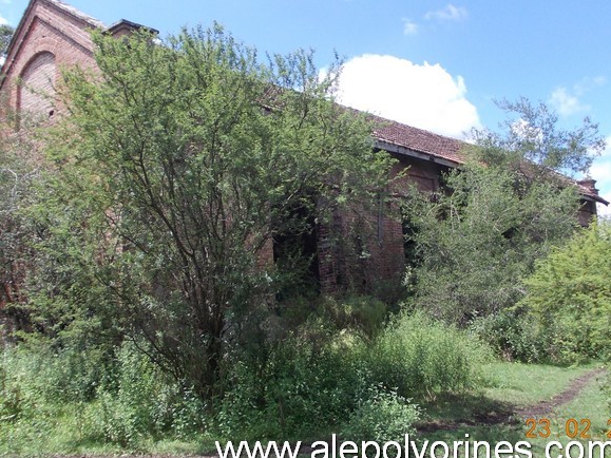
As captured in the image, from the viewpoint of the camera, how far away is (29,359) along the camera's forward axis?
8323 mm

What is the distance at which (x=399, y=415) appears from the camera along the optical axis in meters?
5.75

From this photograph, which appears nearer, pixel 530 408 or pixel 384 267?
pixel 530 408

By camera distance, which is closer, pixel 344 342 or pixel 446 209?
pixel 344 342

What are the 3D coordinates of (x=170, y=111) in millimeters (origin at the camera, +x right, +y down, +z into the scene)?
(-1667, -1457, 6435)

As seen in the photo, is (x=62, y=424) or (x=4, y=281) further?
(x=4, y=281)

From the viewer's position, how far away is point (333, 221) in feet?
27.1

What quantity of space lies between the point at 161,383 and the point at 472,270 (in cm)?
757

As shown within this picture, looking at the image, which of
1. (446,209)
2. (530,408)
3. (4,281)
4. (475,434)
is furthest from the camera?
(446,209)

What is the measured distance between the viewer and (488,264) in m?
12.0

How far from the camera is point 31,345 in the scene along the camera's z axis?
8.31 meters

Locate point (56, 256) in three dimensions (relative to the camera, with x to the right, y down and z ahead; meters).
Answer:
(-3.49, 0.39, 7.43)

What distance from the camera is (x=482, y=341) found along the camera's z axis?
11.3m

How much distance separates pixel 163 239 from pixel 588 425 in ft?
19.2

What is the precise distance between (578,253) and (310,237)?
724 cm

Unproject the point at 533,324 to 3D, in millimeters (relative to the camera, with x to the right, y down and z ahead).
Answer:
(4979, 2083, 11222)

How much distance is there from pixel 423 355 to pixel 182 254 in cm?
396

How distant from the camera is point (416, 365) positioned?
7.85m

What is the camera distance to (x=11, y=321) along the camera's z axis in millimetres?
12000

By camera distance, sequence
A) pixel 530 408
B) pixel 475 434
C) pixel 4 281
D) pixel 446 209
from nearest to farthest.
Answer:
pixel 475 434, pixel 530 408, pixel 4 281, pixel 446 209

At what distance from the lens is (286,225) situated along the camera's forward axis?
7.42 m

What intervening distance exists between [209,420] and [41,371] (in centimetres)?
300

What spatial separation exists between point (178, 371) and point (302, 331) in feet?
6.07
